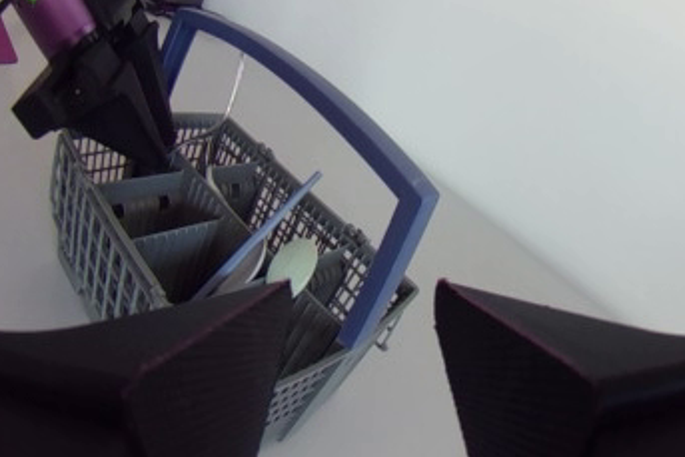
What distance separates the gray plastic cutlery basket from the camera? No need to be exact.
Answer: Somewhere near 0.25 m.
